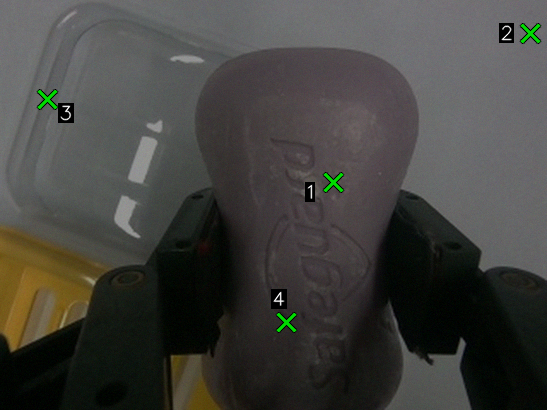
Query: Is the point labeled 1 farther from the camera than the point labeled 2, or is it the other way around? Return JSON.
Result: {"answer": "point labeled 2"}
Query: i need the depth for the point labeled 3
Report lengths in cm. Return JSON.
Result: {"answer_cm": 16.2}
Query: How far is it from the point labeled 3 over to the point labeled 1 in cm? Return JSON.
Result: {"answer_cm": 15.1}
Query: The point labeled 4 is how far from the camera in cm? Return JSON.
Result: {"answer_cm": 7.2}
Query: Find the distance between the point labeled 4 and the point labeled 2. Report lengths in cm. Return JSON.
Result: {"answer_cm": 16.5}
